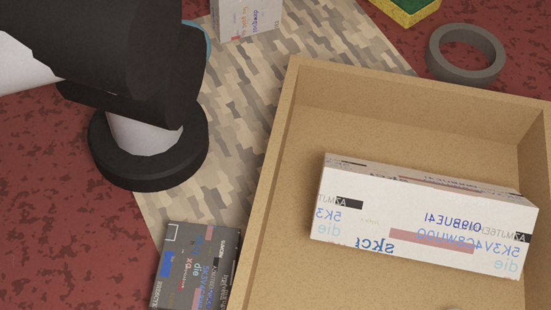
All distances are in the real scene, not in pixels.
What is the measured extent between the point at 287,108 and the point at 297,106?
97 millimetres

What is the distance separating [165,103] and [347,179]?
182 mm

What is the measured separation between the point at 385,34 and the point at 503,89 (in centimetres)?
17.4

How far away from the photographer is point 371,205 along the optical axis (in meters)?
0.542

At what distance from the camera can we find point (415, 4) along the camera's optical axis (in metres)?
0.788

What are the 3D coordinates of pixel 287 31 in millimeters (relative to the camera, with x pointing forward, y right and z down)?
(790, 16, -170)

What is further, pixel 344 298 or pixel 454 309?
pixel 344 298

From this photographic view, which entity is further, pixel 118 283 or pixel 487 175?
pixel 487 175

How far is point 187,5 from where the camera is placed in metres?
0.809

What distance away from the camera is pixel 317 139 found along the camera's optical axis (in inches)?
26.99

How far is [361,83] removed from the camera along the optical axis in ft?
2.169

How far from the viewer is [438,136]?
0.698 meters

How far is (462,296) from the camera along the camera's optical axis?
0.585 m

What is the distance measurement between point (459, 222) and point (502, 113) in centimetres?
18.5

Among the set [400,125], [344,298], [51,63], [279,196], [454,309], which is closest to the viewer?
[51,63]

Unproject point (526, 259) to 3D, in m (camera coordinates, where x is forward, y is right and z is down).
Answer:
(0.602, 0.263, 0.109)

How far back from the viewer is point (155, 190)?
63.1 cm
